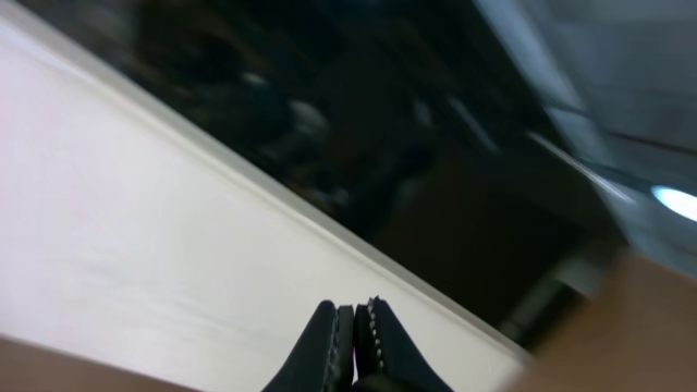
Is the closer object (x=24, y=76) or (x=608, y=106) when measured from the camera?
(x=24, y=76)

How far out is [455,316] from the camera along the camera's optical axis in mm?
791

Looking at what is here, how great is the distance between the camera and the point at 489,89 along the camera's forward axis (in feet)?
6.39

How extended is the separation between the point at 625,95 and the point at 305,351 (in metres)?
2.44

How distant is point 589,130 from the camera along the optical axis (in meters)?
2.21

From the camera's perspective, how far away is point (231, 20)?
4.747 ft

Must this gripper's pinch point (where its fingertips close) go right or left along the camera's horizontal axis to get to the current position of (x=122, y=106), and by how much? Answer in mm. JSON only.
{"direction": "left", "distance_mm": 283}

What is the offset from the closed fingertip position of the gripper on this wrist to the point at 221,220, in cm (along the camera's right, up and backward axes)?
(-19.2, -0.1, -42.9)

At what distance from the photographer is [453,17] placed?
5.763 ft

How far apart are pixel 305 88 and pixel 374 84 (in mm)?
339

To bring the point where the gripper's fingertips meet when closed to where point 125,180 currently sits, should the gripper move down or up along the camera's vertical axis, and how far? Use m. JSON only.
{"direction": "up", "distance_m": 0.056}

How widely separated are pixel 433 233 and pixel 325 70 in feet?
3.01

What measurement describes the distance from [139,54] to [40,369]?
1250 mm

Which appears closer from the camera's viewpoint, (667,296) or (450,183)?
(667,296)

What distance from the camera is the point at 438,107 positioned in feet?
6.13

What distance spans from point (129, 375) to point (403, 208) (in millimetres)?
1383

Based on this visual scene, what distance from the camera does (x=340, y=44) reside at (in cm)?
162.3

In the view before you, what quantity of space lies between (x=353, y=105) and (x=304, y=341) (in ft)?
5.63

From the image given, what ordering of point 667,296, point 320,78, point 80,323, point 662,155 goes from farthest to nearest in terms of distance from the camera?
1. point 662,155
2. point 320,78
3. point 667,296
4. point 80,323

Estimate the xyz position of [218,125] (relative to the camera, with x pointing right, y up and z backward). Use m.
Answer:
(-0.586, 0.313, -1.554)

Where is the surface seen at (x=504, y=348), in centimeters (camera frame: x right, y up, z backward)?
(39.8, -39.5, -91.0)

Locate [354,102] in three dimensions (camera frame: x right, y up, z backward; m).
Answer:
(0.015, 0.456, -1.720)

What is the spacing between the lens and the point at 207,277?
1.795 feet

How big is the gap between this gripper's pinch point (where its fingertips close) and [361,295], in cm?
59.2

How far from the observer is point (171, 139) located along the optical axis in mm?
467

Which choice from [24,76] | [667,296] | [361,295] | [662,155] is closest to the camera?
[24,76]

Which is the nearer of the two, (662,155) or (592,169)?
(662,155)
